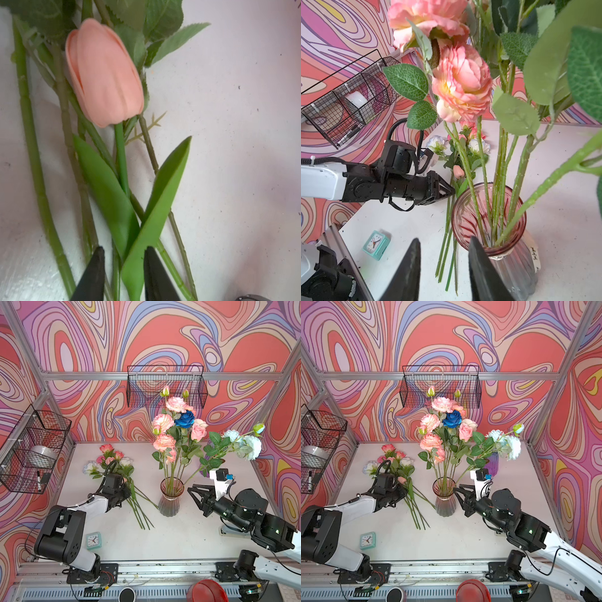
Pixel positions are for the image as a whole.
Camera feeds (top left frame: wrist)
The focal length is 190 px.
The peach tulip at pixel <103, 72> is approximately three centimetres in width.
